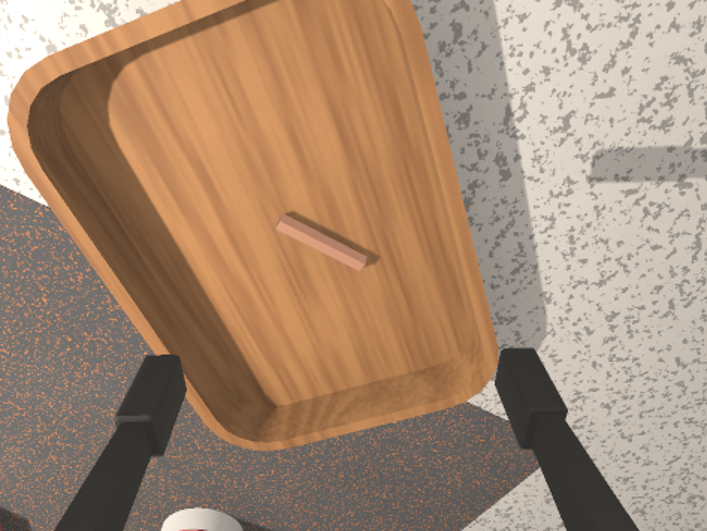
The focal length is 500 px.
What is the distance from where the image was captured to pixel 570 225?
0.784ft

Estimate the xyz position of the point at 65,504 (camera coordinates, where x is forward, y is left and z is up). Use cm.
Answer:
(33.7, 19.7, -16.3)

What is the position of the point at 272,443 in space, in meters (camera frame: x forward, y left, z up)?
(0.269, 0.044, -0.096)

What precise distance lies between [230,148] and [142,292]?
0.078 metres

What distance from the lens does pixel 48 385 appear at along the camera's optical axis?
280 mm

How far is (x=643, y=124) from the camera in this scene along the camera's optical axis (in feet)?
0.706

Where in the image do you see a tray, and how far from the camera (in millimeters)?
(251, 150), 211 millimeters

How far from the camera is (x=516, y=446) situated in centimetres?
32.0

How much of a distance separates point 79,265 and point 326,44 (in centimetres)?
15.7

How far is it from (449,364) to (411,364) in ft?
0.066

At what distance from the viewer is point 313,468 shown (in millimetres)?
325

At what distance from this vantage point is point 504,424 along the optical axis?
30.9cm

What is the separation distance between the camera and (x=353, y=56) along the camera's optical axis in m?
0.193

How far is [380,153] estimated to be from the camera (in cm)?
21.4
